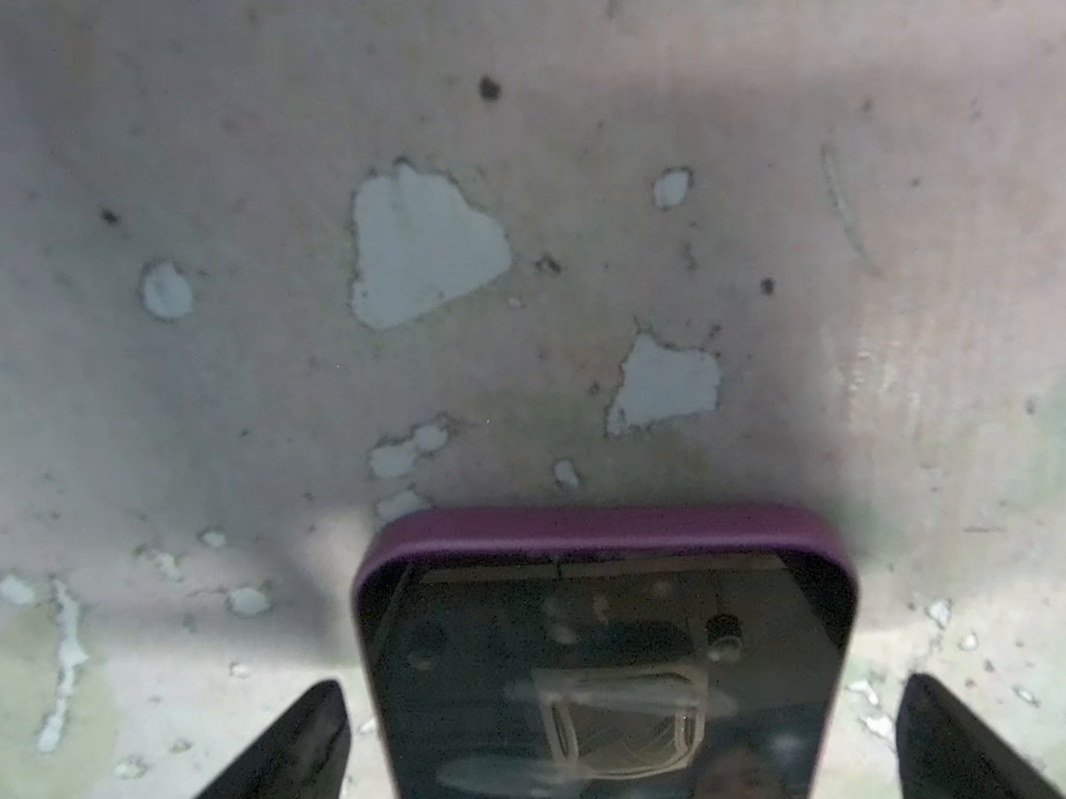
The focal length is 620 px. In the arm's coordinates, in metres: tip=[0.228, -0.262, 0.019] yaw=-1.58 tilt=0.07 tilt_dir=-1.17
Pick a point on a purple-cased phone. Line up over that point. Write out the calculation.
Purple-cased phone: at (610, 661)
Where the gripper would land: (611, 701)
Gap right in the picture: about 0.000 m
Gap up in the picture: about 0.007 m
Picture right, in the arm's axes = (cos(yaw), sin(yaw)) = (cos(-1.58), sin(-1.58)) = (-0.009, -1.000)
Picture up, in the arm's axes = (-sin(yaw), cos(yaw)) = (1.000, -0.009)
Move = gap right * picture right + gap up * picture up = 0.000 * (-0.009, -1.000) + 0.007 * (1.000, -0.009) = (0.007, 0.000) m
New position = tip + move = (0.228, -0.262) + (0.007, 0.000) = (0.235, -0.262) m
Length of the move = sqrt(0.007^2 + 0.000^2) = 0.007 m
Lined up before moving (within 0.02 m)? 0.007 < 0.02, so yes
